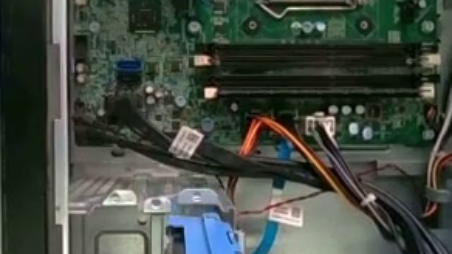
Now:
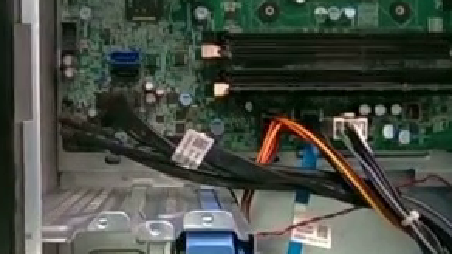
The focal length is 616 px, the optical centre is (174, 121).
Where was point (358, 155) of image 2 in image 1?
[326, 148]
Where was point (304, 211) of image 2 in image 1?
[280, 194]
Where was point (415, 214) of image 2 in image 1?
[371, 197]
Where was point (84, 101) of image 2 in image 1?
[93, 102]
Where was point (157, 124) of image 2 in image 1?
[156, 122]
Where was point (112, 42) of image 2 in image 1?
[117, 52]
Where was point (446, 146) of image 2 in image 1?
[404, 141]
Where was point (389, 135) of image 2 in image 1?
[354, 131]
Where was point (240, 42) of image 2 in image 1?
[227, 52]
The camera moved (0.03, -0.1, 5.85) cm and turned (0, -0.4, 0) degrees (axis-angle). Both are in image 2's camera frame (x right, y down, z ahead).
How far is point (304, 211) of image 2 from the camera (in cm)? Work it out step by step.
Same point in image 1: (280, 194)
Lens distortion: small
Without the rotation = (280, 194) rotated by (0, 0.4, 0) degrees = (284, 194)
Shift in x = 284 - 304 = -20 px
Pixels from centre = 284 - 174 = 110 px
Depth = (focal length * move right - pixels from centre * move ahead) / shift = (616 * 0.03 - 110 * 5.85) / (-20) = (18.48 - 643.5) / (-20) = -625.02 / (-20) = 31.3 cm
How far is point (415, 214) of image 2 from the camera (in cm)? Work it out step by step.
Same point in image 1: (371, 197)
Lens distortion: small
Without the rotation = (371, 197) rotated by (0, 0.4, 0) degrees = (376, 197)
Shift in x = 376 - 415 = -39 px
Pixels from centre = 376 - 174 = 202 px
Depth = (focal length * move right - pixels from centre * move ahead) / shift = (616 * 0.03 - 202 * 5.85) / (-39) = (18.48 - 1181.7) / (-39) = -1163.22 / (-39) = 29.8 cm
